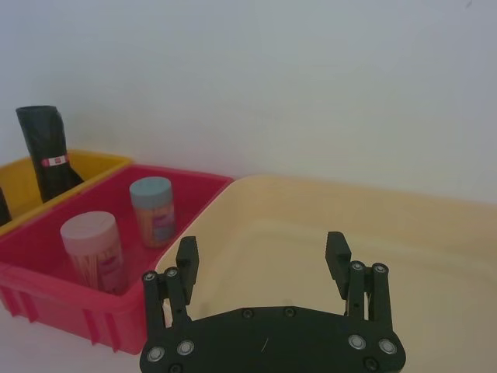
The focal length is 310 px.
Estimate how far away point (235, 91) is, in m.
0.39
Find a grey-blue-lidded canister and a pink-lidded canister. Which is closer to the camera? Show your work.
Grey-blue-lidded canister: pixel (151, 192), depth ≈ 35.8 cm
Pink-lidded canister: pixel (90, 233), depth ≈ 28.2 cm
Compare the depths: 28.2 < 35.8
Closer to the camera: pink-lidded canister
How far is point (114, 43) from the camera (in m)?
0.42
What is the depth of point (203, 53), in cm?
38.6
